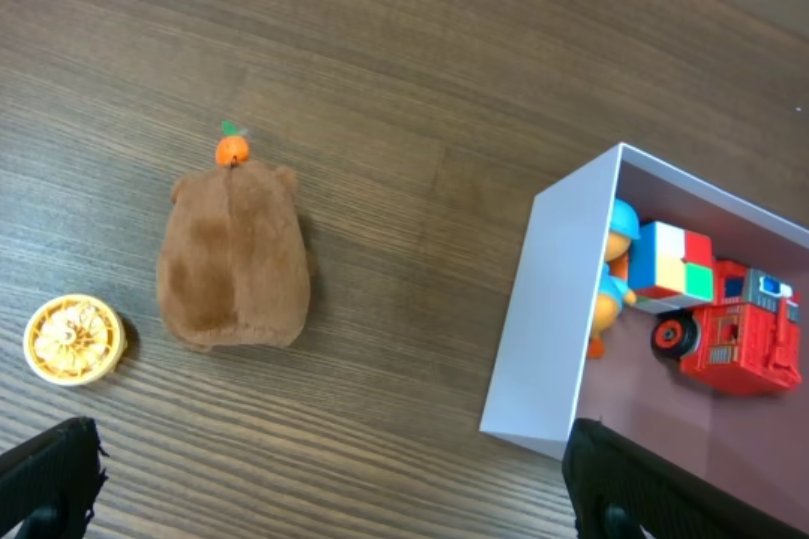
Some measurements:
left or right to line up w/ the brown plush toy? Tell me briefly.
Answer: My answer: left.
Need to know: does aligning with the small yellow disc require a leftward move of the jaws?
Answer: yes
In which direction and by how much should the end effector translate sideways to align with the coloured cube seen at [671, 252]? Tell me briefly.
Answer: For the coloured cube seen at [671, 252]: 9.3 inches to the right.
How far to the left or right of where the gripper is pointing is the red toy truck? Tell me briefly.
Answer: Should be 10.5 inches to the right.
